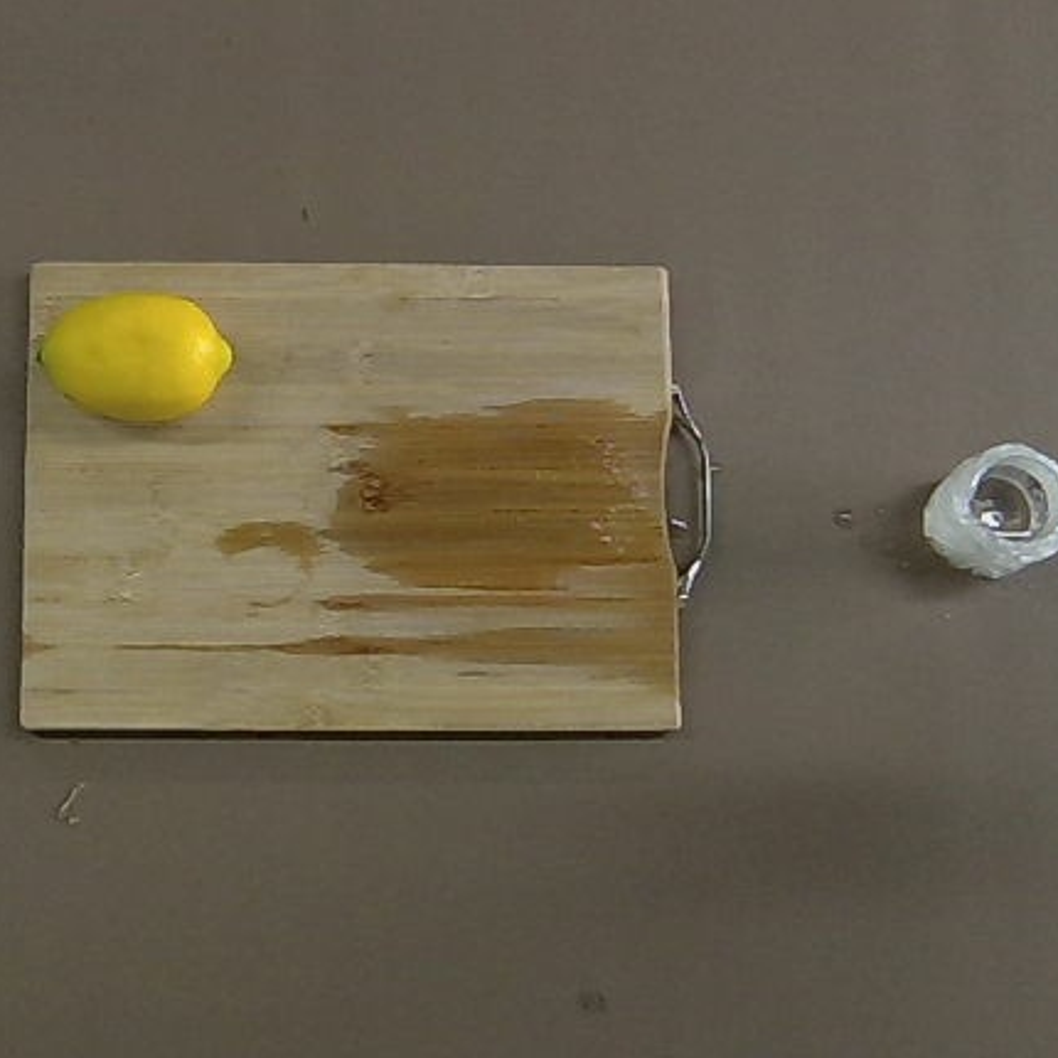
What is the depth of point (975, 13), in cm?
92.5
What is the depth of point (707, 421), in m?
0.894
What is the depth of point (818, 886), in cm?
85.7
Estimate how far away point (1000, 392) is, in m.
0.891
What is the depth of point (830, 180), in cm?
91.0
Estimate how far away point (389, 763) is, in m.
0.862
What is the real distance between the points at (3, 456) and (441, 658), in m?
0.251
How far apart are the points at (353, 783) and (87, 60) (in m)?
0.417
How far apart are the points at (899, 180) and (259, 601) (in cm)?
41.4
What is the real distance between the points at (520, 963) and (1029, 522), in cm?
34.1
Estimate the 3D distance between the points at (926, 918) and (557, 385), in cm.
33.0
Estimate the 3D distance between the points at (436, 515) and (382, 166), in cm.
19.5
